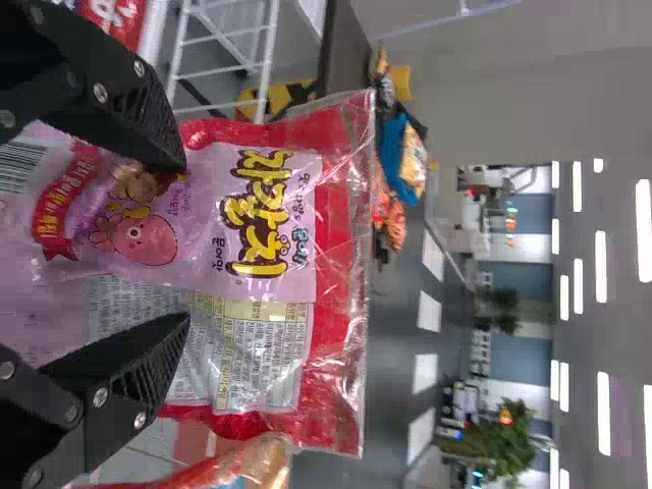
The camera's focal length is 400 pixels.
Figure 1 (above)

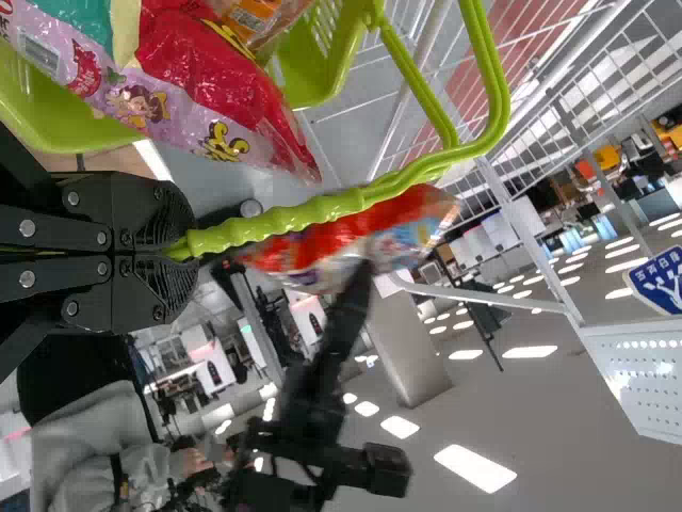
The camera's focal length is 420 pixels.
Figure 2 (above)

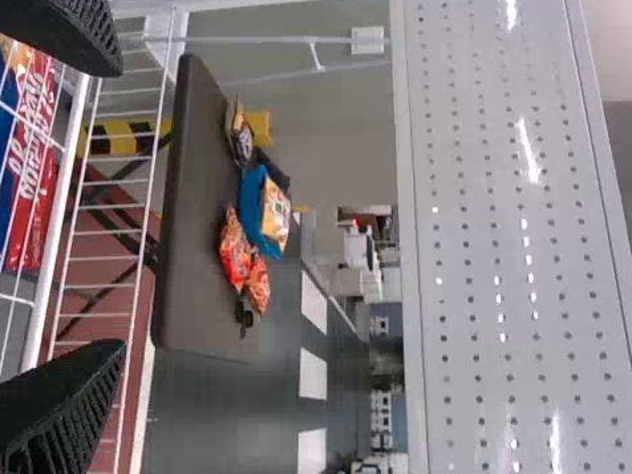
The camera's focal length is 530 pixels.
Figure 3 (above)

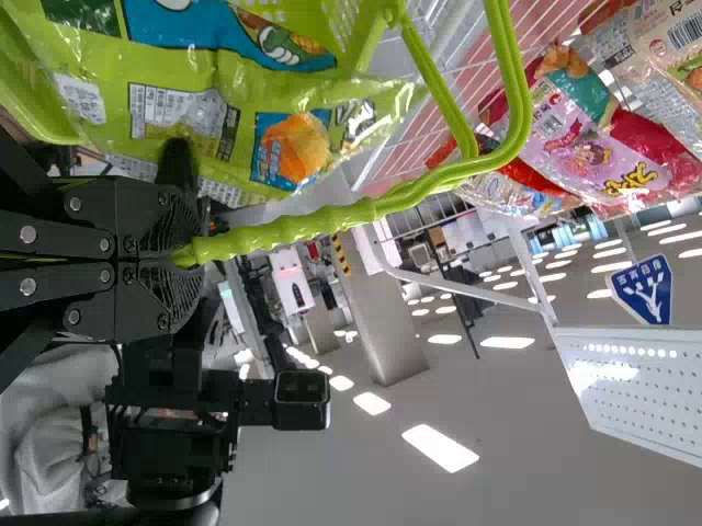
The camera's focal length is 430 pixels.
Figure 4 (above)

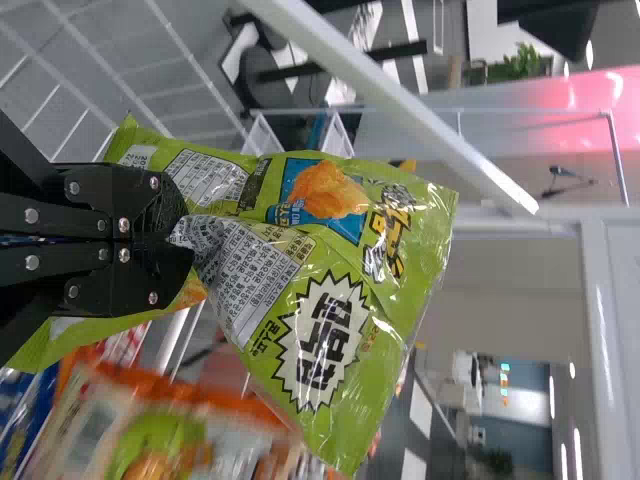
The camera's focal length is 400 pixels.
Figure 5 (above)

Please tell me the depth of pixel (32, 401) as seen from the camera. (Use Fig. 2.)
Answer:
The distance from the camera to pixel (32, 401) is 1.36 m.
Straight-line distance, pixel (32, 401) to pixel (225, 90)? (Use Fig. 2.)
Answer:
A string stretched from pixel (32, 401) to pixel (225, 90) would measure 1.60 m.
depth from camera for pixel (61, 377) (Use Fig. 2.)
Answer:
The depth at pixel (61, 377) is 1.38 m.
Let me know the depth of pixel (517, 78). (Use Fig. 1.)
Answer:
Seen from the camera, pixel (517, 78) lies at a depth of 1.41 m.
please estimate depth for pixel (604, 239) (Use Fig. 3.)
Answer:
The photo places pixel (604, 239) at a depth of 0.43 m.
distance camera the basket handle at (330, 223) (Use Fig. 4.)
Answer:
Seen from the camera, the basket handle at (330, 223) lies at a depth of 0.18 m.
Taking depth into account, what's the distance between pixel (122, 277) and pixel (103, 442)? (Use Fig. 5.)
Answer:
Measured point to point, pixel (122, 277) and pixel (103, 442) are 0.16 m apart.
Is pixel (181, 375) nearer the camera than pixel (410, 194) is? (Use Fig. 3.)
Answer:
Nope.
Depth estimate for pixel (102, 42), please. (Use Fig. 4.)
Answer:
The range from the camera to pixel (102, 42) is 0.17 m.
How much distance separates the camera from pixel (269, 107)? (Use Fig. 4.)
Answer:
The camera sees pixel (269, 107) at a depth of 0.21 m.
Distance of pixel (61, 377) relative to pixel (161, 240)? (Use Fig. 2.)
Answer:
Taking depth into account, pixel (161, 240) and pixel (61, 377) are 1.56 m apart.
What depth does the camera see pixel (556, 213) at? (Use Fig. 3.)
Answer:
From the lens, pixel (556, 213) is about 0.44 m away.
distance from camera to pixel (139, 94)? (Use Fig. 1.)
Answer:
The range from the camera to pixel (139, 94) is 0.14 m.
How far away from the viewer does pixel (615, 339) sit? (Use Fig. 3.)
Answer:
The range from the camera to pixel (615, 339) is 0.41 m.
